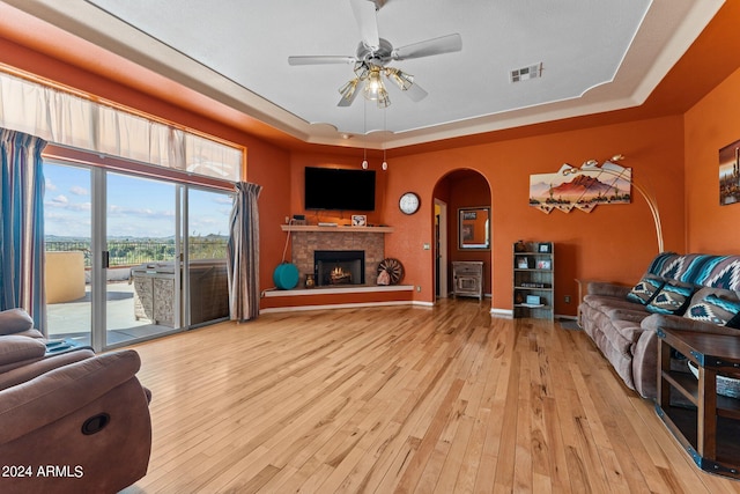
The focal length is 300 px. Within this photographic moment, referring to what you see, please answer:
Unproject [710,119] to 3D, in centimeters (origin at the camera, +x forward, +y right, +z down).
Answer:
(353, 399, -149)

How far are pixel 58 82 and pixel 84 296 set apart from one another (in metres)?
2.16

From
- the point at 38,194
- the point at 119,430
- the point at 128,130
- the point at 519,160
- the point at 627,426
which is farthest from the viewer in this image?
the point at 519,160

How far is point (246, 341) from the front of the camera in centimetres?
381

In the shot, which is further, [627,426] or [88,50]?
[88,50]

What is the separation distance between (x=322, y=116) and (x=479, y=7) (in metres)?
2.74

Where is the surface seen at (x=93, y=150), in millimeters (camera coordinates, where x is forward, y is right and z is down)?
(3236, -2971, -1029)

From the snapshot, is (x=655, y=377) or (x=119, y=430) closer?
(x=119, y=430)

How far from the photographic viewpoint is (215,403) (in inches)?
92.7

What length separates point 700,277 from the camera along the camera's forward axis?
2848mm

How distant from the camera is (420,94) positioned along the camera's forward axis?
3012 millimetres

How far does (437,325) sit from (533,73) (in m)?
3.48

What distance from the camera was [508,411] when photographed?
2236mm

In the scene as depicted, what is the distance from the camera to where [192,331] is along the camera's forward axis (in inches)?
168

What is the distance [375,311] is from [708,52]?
5.06 m

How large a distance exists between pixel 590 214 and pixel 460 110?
8.52 ft

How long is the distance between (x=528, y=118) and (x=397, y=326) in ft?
12.1

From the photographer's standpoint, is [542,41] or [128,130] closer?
[542,41]

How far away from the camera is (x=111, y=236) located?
3475 mm

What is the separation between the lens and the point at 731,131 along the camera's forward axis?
10.4 ft

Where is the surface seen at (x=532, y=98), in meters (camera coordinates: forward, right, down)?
(4.02, 2.16, -1.97)

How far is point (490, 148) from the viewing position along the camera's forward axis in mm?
5391

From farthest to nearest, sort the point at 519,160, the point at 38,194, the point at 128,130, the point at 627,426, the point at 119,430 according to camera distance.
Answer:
the point at 519,160 > the point at 128,130 > the point at 38,194 > the point at 627,426 > the point at 119,430
